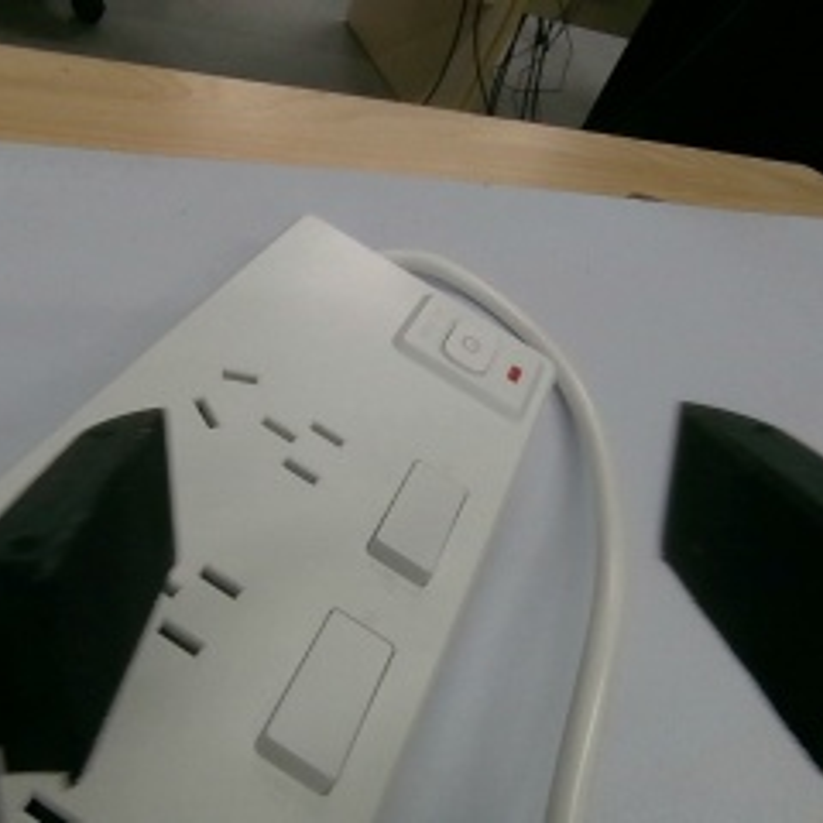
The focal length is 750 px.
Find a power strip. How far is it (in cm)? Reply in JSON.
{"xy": [351, 399], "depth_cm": 17.3}
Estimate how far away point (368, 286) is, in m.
0.203
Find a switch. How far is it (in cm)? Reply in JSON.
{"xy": [303, 742], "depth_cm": 12.0}
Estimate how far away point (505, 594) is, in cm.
18.5
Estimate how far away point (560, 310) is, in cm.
27.4
